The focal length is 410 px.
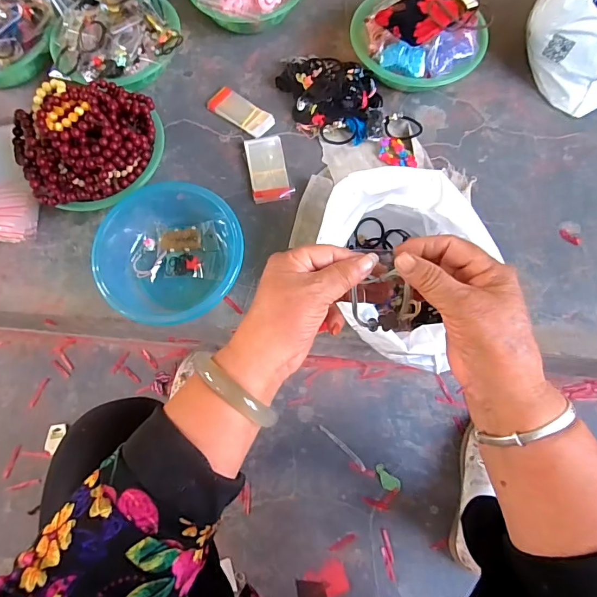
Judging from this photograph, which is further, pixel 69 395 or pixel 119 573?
pixel 69 395

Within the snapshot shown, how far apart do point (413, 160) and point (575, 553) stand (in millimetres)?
610

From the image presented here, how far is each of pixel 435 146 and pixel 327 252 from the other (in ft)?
1.819

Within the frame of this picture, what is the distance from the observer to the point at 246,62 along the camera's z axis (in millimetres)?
796

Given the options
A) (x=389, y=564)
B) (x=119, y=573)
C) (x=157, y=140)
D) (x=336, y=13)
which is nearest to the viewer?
(x=119, y=573)

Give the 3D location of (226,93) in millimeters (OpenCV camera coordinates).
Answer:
(-140, -396, 764)

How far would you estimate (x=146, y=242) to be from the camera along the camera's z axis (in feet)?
2.232

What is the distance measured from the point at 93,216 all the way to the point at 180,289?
0.216 metres

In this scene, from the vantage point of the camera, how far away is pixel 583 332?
26.14 inches

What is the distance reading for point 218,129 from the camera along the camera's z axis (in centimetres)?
75.0

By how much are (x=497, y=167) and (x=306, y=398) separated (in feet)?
1.802

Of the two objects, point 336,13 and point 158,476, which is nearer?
point 158,476

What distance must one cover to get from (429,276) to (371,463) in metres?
0.583

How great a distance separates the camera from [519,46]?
0.811 metres

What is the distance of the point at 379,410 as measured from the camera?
80.8 centimetres

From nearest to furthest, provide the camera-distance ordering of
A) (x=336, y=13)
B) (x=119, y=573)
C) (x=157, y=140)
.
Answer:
(x=119, y=573), (x=157, y=140), (x=336, y=13)

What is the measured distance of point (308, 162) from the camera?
732 millimetres

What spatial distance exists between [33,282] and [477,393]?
696mm

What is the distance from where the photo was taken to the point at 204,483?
274mm

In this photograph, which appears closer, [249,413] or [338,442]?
[249,413]

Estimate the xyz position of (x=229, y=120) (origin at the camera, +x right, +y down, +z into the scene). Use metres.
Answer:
(-0.131, -0.339, 0.755)

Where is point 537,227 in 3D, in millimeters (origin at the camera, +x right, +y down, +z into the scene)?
(402, -123, 718)

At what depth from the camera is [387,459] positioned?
0.787 meters
